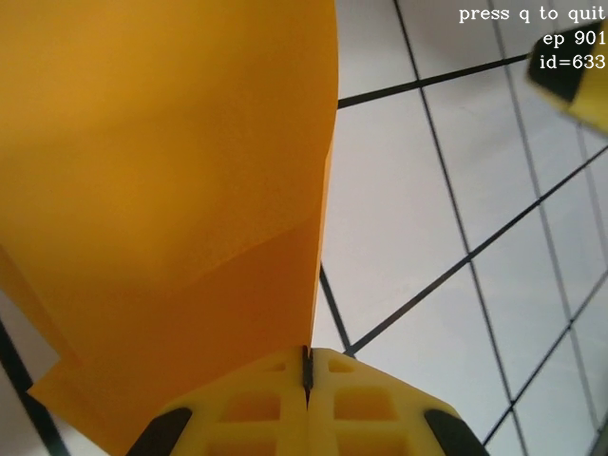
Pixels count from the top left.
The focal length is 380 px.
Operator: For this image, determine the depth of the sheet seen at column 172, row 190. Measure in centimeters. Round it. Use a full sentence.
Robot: From where the picture was taken, the sheet seen at column 172, row 190 is about 12cm away.
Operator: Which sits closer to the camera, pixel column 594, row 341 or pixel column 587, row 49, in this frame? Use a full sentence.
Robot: Out of pixel column 594, row 341 and pixel column 587, row 49, closest to the camera is pixel column 587, row 49.
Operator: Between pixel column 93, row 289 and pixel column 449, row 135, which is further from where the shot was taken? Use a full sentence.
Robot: Of the pair pixel column 449, row 135 and pixel column 93, row 289, the one farther out is pixel column 449, row 135.
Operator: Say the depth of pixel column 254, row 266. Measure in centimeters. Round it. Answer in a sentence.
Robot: The camera's distance to pixel column 254, row 266 comes out to 14cm.
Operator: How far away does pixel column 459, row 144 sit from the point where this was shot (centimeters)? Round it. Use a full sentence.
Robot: Looking through the camera, pixel column 459, row 144 is about 22cm away.
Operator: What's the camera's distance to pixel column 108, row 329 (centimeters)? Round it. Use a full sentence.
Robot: Relative to the camera, pixel column 108, row 329 sits at a depth of 11cm.
